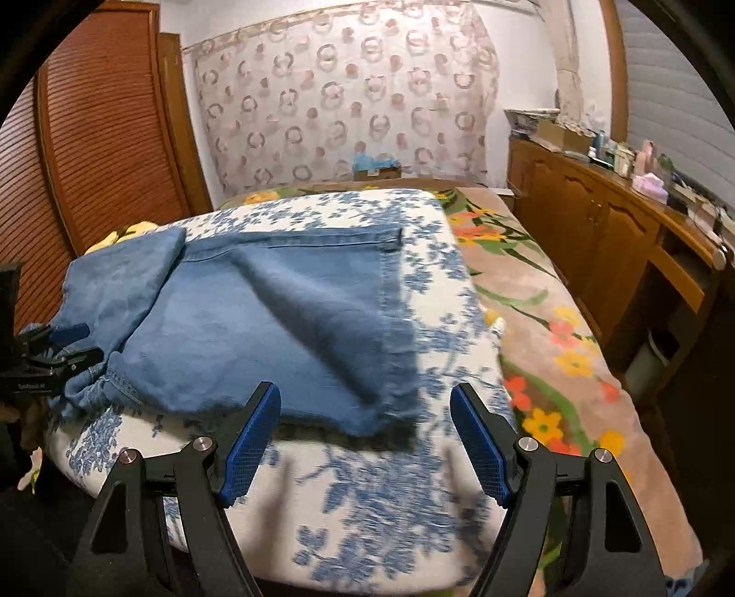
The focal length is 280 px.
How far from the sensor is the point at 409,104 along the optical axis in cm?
157.6

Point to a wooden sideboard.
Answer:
[620, 239]

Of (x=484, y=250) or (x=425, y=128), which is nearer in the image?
(x=484, y=250)

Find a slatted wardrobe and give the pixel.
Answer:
(92,161)

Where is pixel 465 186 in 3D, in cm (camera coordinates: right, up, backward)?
(53.9, 67.6, -138.7)

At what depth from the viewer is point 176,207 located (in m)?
1.103

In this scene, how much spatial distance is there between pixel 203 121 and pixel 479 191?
6.946 ft

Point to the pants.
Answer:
(276, 322)

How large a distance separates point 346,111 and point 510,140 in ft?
3.968

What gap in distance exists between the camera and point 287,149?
183.6 cm

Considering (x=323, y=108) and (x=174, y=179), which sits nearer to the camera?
(x=174, y=179)

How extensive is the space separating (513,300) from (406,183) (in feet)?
3.699

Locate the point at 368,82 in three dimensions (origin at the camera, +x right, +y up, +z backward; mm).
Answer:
(10, 1565, -1495)

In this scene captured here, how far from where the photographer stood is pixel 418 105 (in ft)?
5.165

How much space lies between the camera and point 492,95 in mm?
1435

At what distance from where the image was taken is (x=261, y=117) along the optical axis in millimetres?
1665

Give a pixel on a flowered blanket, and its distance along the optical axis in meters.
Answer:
(551, 345), 0.485 meters

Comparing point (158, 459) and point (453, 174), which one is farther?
point (453, 174)

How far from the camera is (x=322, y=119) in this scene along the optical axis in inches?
66.37

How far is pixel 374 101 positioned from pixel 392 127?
24.2 cm

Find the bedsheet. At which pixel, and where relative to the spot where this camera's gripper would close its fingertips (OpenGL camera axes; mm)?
(368, 505), offset (0, -65, 6)

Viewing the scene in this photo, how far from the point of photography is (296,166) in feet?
6.317
